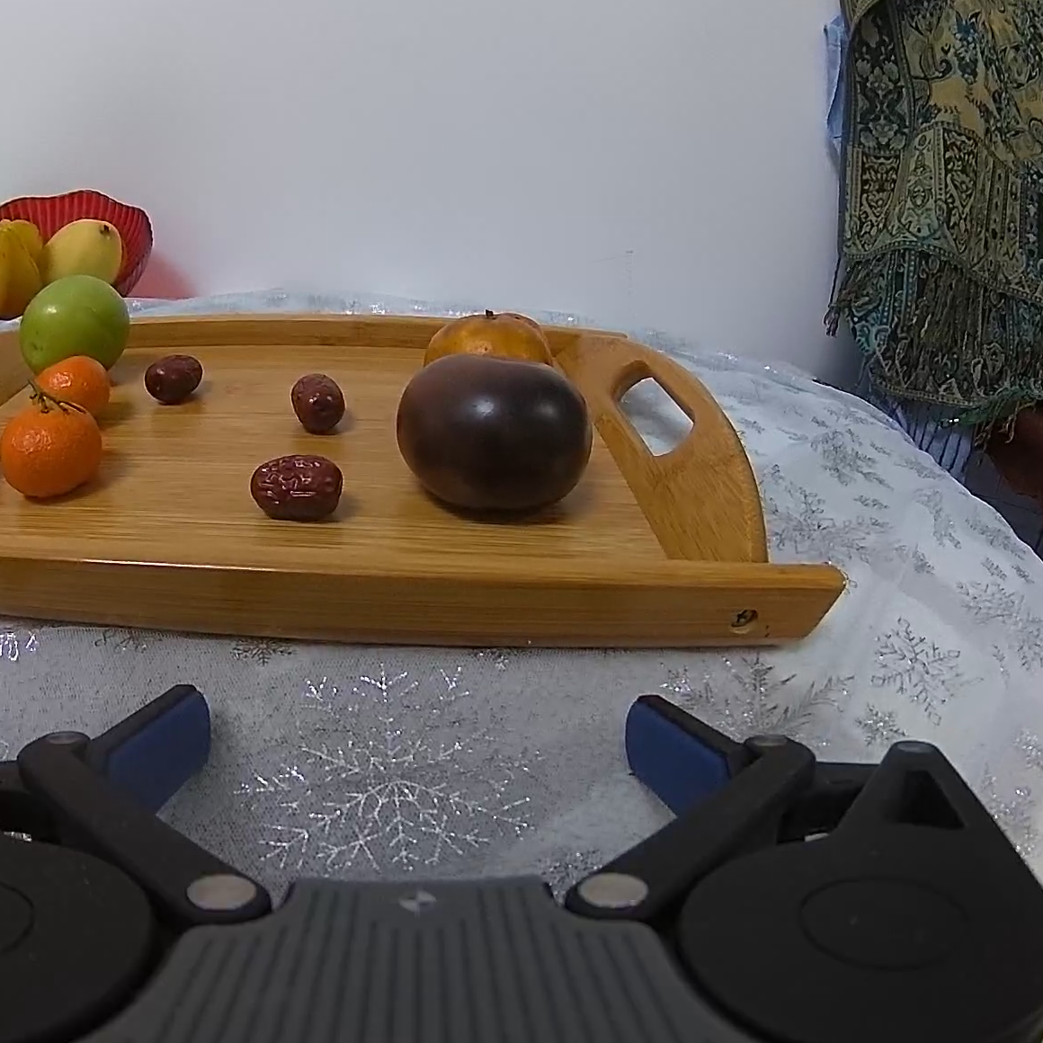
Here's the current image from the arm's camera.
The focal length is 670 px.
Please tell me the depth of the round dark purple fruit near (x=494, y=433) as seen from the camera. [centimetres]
about 19.6 centimetres
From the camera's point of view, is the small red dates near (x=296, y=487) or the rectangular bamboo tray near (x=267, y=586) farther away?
the small red dates
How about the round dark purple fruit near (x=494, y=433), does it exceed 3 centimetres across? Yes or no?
yes
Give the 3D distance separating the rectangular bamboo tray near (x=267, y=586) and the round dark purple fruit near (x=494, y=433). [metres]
about 0.081 metres
